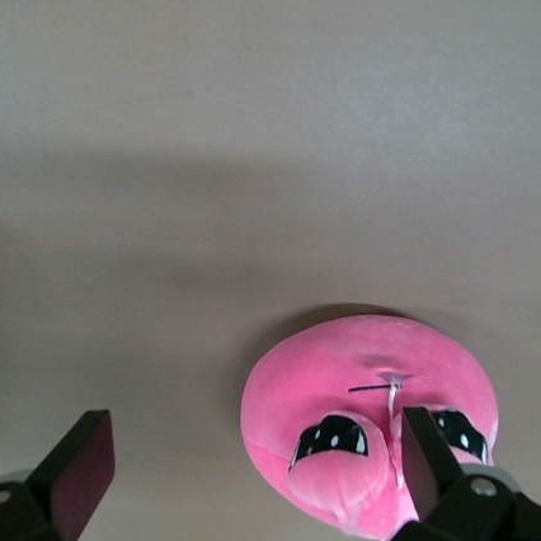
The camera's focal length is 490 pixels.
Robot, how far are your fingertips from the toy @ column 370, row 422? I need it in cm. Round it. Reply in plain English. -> My estimate: 14 cm.
